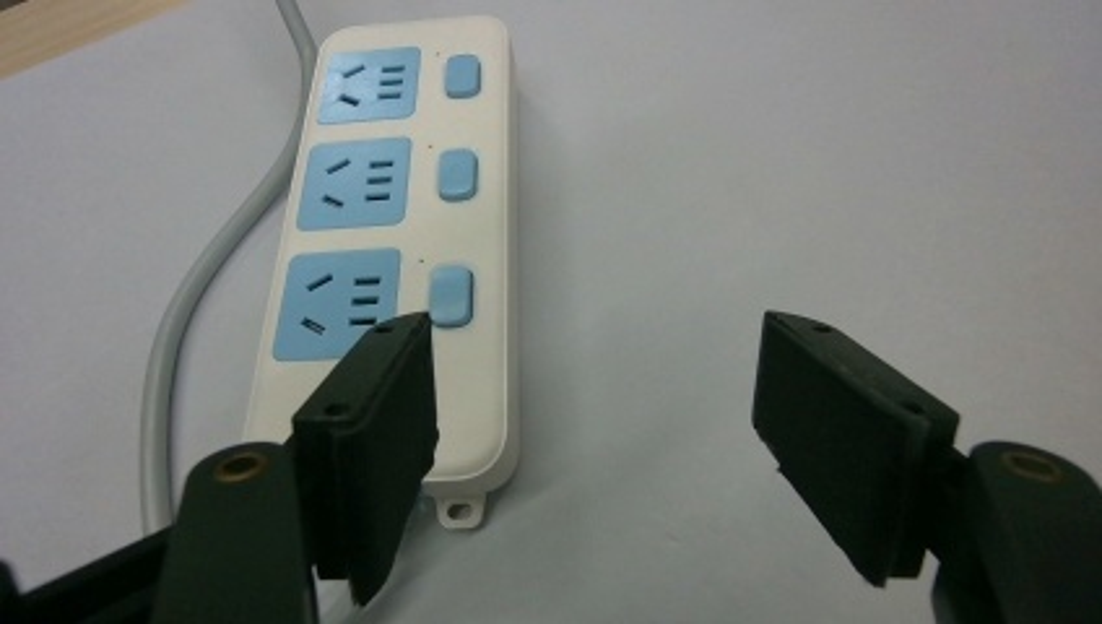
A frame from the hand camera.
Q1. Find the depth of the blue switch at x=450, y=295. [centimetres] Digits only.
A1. 16

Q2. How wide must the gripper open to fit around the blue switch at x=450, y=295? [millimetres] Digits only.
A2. 12

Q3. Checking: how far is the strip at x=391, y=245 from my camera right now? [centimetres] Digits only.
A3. 17

